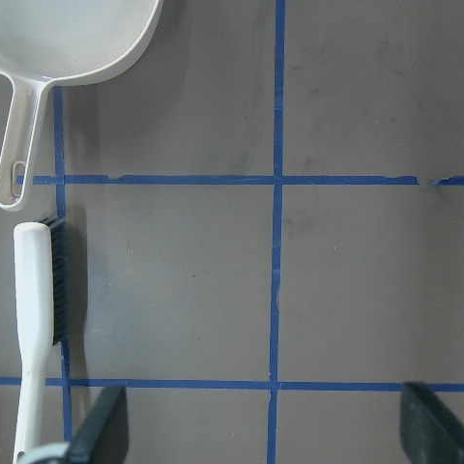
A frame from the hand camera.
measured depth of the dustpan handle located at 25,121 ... 45 cm
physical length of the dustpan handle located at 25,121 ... 13 cm
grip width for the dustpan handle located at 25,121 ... 4 cm
